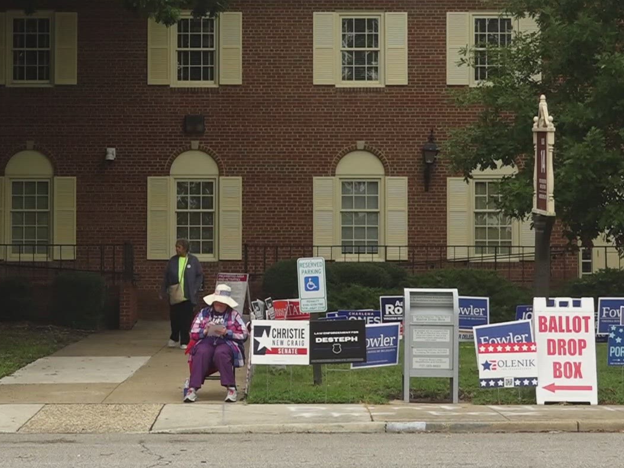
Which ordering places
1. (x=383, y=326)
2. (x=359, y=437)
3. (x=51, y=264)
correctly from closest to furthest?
(x=359, y=437) → (x=383, y=326) → (x=51, y=264)

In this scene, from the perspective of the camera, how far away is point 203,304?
28.7 meters

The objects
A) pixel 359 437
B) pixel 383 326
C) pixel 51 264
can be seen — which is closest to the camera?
pixel 359 437

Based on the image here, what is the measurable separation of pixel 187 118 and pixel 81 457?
1833 centimetres

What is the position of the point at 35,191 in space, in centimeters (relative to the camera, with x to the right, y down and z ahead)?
(-629, -97, 2885)

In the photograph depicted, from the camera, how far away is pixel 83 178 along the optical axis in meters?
28.7

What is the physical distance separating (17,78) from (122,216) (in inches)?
156

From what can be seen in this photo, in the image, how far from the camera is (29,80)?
2874cm

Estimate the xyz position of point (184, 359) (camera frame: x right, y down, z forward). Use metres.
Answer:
(-1.99, 1.96, 19.89)

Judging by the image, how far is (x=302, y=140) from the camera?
28.9m

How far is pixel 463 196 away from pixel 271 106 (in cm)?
477

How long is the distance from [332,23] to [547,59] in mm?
7770

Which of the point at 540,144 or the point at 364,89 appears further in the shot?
the point at 364,89

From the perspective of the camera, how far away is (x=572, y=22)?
862 inches

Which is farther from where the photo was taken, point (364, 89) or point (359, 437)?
point (364, 89)

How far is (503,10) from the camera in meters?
23.9

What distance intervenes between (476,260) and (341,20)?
6.22 metres

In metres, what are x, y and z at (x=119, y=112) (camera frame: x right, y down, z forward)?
(-4.34, -2.74, 28.65)

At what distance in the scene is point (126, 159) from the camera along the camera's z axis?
94.3ft

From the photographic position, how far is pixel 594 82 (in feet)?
72.1

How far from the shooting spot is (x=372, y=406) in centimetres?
1432

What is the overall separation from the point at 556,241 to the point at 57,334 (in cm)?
1165
